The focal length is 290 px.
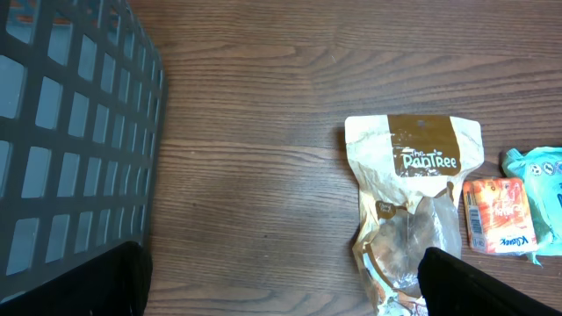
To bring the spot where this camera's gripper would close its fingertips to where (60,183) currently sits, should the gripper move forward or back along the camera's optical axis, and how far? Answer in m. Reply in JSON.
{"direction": "forward", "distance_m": 0.066}

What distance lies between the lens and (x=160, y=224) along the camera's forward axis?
32.5 centimetres

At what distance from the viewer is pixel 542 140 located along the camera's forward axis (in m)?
0.324

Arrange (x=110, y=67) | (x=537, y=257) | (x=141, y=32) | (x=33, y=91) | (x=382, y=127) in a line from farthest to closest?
(x=537, y=257) → (x=382, y=127) → (x=141, y=32) → (x=110, y=67) → (x=33, y=91)

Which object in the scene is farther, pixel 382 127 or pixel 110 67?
pixel 382 127

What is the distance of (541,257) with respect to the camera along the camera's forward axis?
0.308 m

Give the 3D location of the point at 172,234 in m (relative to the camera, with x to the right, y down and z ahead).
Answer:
(-0.125, 0.086, 0.323)

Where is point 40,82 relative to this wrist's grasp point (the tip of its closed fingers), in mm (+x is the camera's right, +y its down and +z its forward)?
(-120, -72, 46)

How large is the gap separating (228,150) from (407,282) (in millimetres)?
230

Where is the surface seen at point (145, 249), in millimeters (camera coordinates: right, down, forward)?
(-152, 101, 315)

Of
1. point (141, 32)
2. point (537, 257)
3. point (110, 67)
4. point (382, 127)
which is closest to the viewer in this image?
point (110, 67)

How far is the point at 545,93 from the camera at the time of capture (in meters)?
0.331

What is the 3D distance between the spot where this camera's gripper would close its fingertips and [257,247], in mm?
235

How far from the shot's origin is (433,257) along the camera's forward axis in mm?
88

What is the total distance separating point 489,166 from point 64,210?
0.397m

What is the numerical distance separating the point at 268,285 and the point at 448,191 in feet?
0.686

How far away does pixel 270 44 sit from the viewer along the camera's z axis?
34.8 cm

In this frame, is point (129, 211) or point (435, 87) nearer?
point (129, 211)

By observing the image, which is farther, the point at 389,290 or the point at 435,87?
the point at 435,87

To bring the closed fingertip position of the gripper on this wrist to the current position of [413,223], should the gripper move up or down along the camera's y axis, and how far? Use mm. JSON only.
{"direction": "down", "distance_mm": 30}

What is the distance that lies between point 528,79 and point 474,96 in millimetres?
67

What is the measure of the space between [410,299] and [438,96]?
0.741 ft

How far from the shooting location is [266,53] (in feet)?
1.136

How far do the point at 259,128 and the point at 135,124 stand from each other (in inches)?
5.22

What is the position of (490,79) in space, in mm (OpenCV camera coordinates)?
(247, -95, 335)

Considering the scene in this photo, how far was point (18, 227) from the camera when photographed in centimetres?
13.6

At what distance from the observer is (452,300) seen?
0.257 feet
